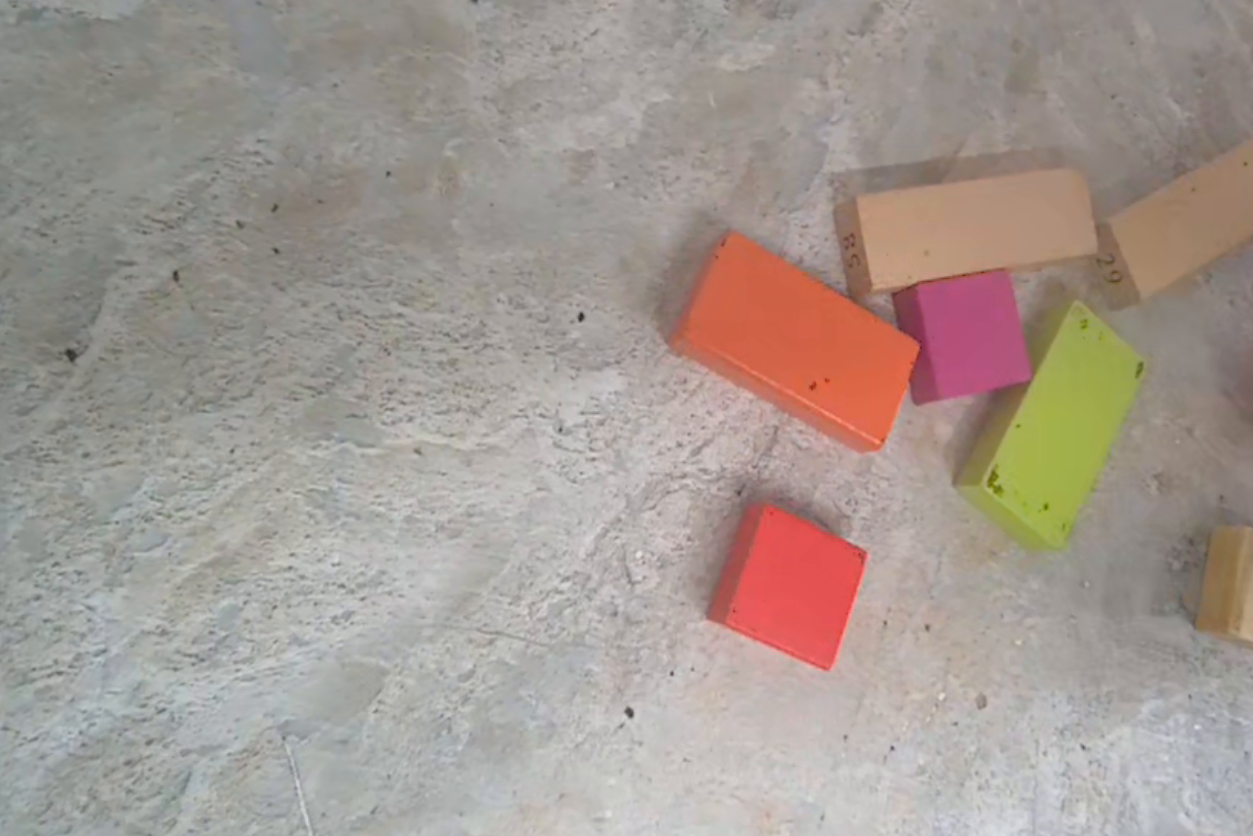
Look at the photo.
Excluding the object nearer the right edge of the view, which one remains, the lime-green brick seen at (1035, 465) or the red cube seen at (790, 572)? the red cube
Suppose the picture is drawn on a screen starting at its bottom row. Which shows up first, the lime-green brick seen at (1035, 465) or the magenta cube seen at (965, 312)? the lime-green brick
Which side should I shove the magenta cube seen at (965, 312) from, right or left, so it slides out of the frame across the more distant side edge? right
Which direction, right or left in the image, do you nudge the lime-green brick seen at (1035, 465) to move it nearer the red cube seen at (790, 572)? left
With the gripper at the image centre, which of its sides is more likely to bump the magenta cube seen at (965, 312), left or right? right
